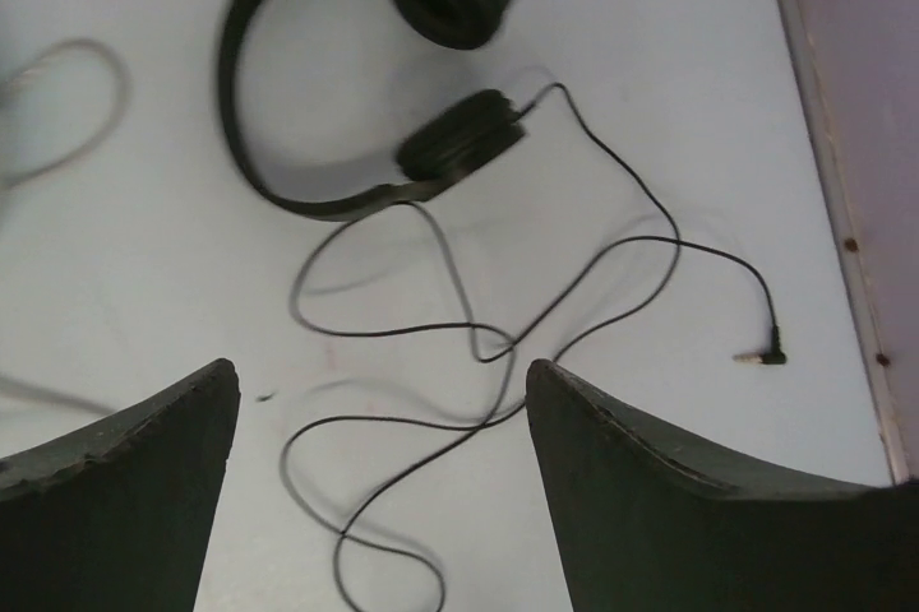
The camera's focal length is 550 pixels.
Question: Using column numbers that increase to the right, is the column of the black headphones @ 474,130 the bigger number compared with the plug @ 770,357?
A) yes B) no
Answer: B

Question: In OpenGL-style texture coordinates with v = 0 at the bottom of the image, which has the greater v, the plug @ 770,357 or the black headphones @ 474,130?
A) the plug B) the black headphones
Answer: B

